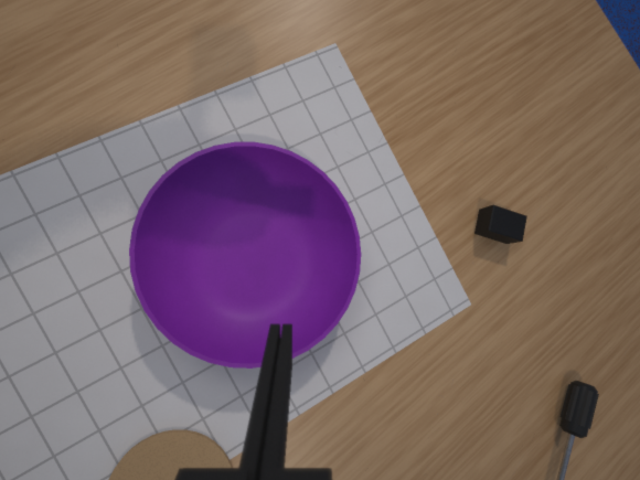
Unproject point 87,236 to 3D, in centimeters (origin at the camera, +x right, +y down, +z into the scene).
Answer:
(-16.5, -0.2, 23.9)

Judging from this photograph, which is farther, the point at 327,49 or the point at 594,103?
the point at 594,103

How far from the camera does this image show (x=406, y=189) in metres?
0.296

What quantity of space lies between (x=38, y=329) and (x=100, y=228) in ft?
0.259

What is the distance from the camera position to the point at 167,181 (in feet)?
0.731

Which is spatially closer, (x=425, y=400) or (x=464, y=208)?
(x=425, y=400)

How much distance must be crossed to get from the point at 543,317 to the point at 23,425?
1.364ft

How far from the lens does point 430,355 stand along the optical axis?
0.921ft

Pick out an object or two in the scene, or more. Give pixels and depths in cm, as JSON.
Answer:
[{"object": "block", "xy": [500, 224], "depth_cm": 28.7}, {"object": "screwdriver", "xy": [575, 423], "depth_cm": 28.2}, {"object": "bowl", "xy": [244, 253], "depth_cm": 25.6}]

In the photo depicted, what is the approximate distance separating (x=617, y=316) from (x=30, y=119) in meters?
0.523

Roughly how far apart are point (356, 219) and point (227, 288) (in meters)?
0.118

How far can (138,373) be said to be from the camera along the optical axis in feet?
0.766

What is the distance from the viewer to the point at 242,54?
0.282m

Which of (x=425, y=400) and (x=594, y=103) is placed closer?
(x=425, y=400)

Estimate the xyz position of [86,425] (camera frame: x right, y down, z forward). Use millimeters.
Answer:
(-160, 128, 222)

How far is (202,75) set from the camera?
0.272 metres

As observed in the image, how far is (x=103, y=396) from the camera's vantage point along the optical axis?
22.7cm

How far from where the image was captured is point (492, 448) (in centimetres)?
28.1
